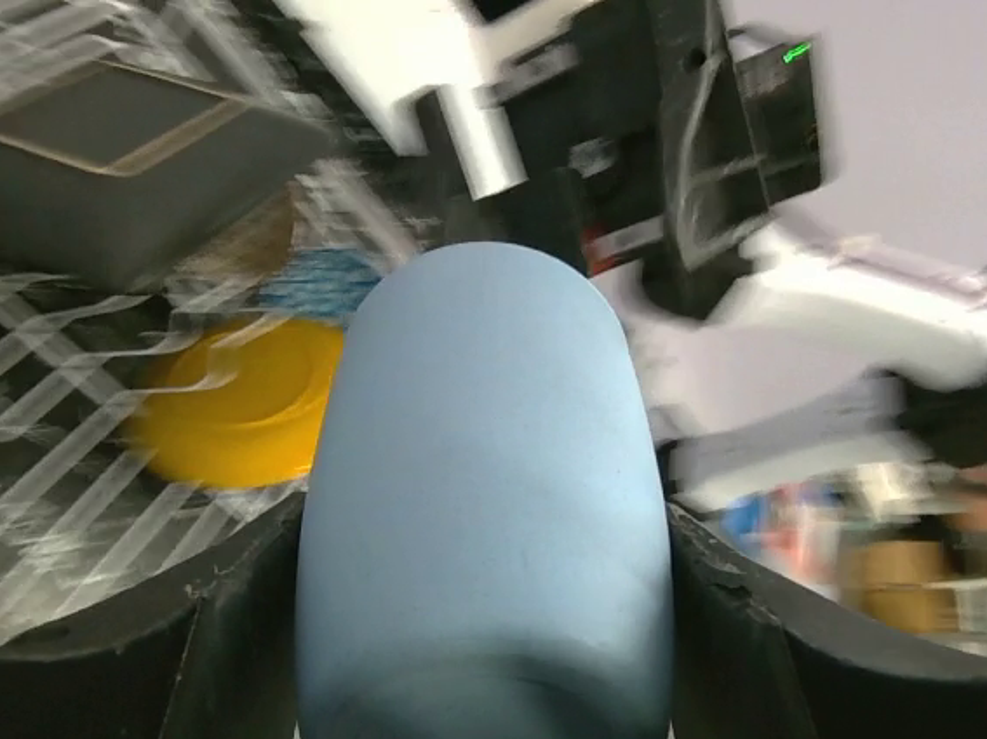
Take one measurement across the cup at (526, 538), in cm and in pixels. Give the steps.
Real size: about 6.0 cm
Edges: (300, 538), (669, 538)
Apparent size = 669 - 300 = 369 px
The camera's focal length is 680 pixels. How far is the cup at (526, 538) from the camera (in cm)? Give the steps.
Depth = focal length * real size / apparent size = 680 * 6.0 / 369 = 11.1 cm
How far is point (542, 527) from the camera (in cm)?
9.7
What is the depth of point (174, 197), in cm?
33.0
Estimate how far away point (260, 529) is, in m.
0.117
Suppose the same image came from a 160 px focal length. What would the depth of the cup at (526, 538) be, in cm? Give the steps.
Depth = focal length * real size / apparent size = 160 * 6.0 / 369 = 2.6 cm
